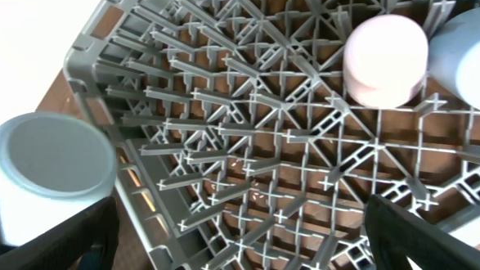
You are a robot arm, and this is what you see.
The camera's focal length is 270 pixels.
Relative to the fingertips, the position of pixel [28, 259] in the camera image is lower.
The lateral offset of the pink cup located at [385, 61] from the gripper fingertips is 10cm right.
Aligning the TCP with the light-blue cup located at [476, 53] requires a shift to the right.
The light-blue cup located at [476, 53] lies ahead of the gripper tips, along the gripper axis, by 11cm.
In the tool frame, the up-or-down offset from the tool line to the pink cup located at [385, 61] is 3cm up.
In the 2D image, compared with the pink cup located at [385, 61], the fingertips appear lower.
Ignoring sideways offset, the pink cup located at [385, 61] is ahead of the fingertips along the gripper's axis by 13cm.
